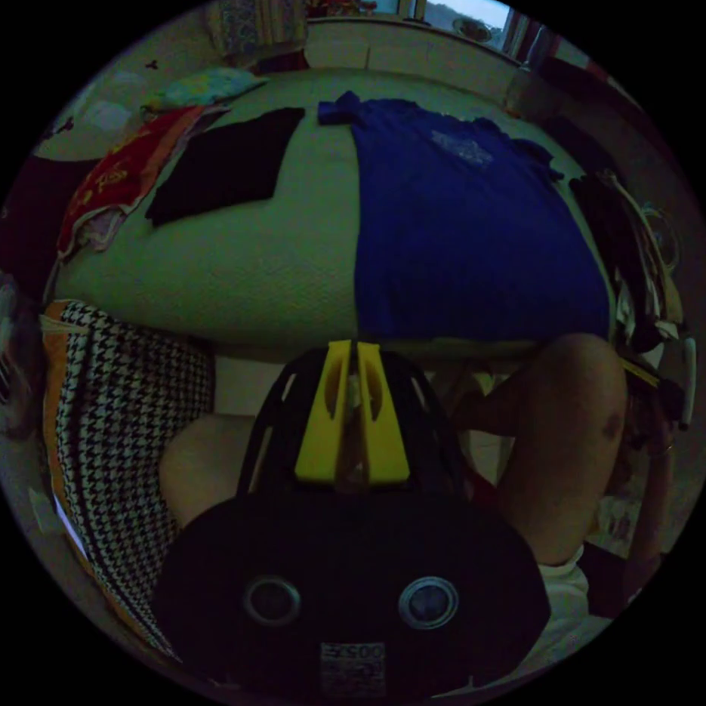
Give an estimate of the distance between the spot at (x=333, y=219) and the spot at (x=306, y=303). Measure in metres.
0.179 m
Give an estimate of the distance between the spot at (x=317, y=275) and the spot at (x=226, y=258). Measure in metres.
0.204 m
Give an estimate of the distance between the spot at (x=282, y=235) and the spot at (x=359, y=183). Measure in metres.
0.197 m
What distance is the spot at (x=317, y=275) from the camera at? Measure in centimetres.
37.4 cm
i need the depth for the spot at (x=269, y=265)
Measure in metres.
0.373 m
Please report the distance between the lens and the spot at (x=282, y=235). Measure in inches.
14.6 in
